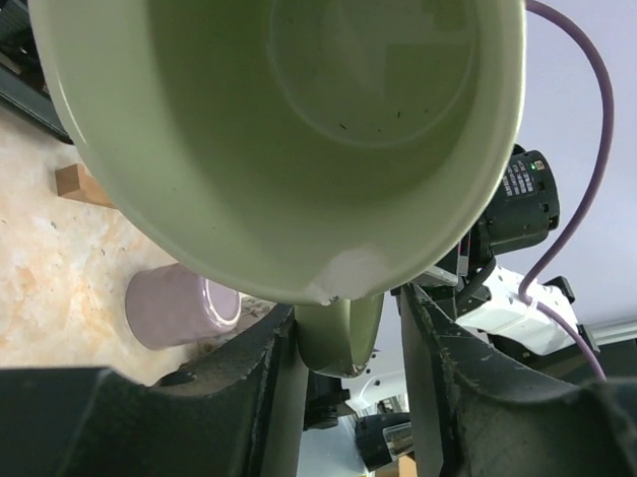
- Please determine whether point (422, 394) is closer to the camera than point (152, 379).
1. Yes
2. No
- 1. Yes
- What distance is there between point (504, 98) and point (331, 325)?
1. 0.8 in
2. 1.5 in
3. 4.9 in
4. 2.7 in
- 4. 2.7 in
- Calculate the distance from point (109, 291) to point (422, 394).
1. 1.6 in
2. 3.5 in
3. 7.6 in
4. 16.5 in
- 4. 16.5 in
